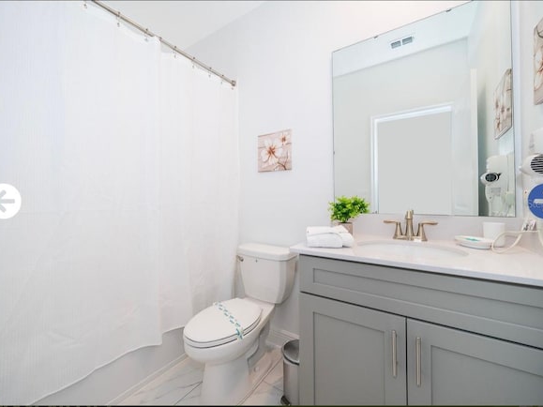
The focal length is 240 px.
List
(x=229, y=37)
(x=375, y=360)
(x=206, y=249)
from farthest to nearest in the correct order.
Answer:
(x=229, y=37) → (x=206, y=249) → (x=375, y=360)

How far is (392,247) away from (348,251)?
0.35m

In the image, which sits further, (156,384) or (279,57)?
(279,57)

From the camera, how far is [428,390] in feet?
2.58

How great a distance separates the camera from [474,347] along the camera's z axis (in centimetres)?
73

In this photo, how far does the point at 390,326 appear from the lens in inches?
34.0

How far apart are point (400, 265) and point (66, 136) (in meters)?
1.42

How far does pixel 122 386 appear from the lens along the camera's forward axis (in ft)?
4.05

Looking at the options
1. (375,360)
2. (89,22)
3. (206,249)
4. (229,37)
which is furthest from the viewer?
(229,37)

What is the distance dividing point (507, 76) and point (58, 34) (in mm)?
1941

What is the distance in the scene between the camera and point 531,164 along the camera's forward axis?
855 mm

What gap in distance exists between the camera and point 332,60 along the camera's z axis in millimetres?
1497

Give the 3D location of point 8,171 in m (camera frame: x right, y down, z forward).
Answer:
(-0.96, -0.12, 0.90)

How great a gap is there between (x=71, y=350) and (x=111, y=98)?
44.8 inches

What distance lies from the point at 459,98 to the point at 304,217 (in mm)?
1022

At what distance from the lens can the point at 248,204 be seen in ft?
6.18

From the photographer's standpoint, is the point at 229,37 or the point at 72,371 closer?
the point at 72,371

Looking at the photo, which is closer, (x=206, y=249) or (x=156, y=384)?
(x=156, y=384)

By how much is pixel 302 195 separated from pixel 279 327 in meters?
0.95

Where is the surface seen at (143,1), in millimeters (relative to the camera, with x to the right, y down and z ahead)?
(-871, -1382, 1678)

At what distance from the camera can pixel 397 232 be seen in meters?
1.27

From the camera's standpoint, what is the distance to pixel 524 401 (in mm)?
612

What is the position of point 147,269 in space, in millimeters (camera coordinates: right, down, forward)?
(-654, 350, 1297)
